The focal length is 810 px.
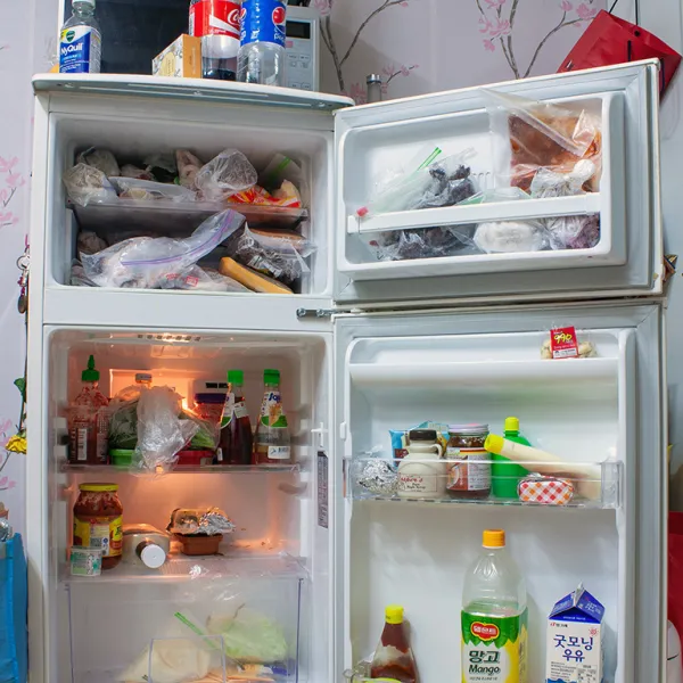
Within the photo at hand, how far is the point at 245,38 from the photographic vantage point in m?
1.55

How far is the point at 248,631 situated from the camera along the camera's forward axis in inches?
67.8

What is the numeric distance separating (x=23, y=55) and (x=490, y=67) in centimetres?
117

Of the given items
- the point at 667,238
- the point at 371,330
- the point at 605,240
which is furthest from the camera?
the point at 667,238

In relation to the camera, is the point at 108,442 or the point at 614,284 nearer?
the point at 614,284

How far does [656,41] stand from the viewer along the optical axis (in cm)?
183

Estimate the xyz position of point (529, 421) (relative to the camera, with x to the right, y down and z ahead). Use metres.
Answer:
(0.33, 0.14, 1.42)

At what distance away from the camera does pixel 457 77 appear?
83.4 inches

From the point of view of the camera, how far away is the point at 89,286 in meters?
1.56

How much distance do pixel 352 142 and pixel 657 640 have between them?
99 cm

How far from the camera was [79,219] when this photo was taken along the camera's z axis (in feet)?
5.54

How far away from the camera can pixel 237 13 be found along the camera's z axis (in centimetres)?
157

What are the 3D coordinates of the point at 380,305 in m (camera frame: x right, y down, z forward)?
(0.07, -0.06, 1.46)

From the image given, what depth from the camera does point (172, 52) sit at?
1536mm

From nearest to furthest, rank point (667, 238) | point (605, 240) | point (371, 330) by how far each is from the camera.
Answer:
point (605, 240)
point (371, 330)
point (667, 238)

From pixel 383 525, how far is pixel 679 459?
758 millimetres

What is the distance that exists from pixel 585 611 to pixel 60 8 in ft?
4.89

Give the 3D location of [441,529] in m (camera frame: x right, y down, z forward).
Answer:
(0.18, 0.34, 1.45)

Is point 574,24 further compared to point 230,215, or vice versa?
point 574,24

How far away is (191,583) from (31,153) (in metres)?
1.07

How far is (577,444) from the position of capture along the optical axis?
1372 millimetres

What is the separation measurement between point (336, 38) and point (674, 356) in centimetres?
115
